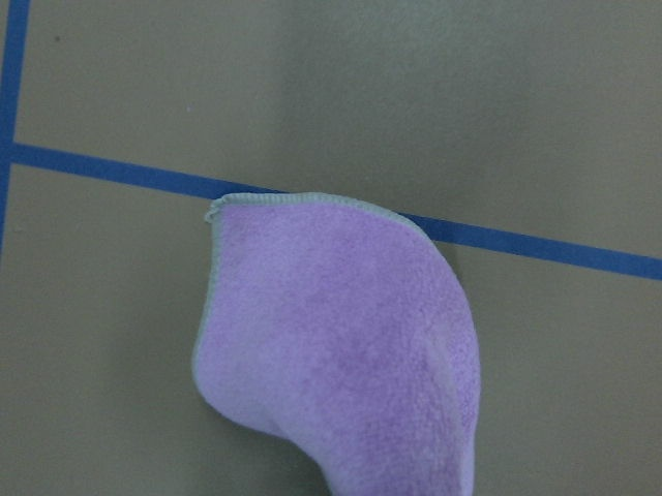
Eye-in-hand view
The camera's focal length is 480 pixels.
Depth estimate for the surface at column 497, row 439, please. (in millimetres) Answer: 234 millimetres
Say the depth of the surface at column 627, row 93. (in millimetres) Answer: 213 millimetres
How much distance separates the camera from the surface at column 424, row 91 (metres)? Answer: 0.217 metres
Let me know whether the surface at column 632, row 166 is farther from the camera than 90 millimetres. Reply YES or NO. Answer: YES
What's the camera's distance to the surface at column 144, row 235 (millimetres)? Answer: 230 millimetres
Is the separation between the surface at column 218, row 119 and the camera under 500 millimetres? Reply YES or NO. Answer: YES
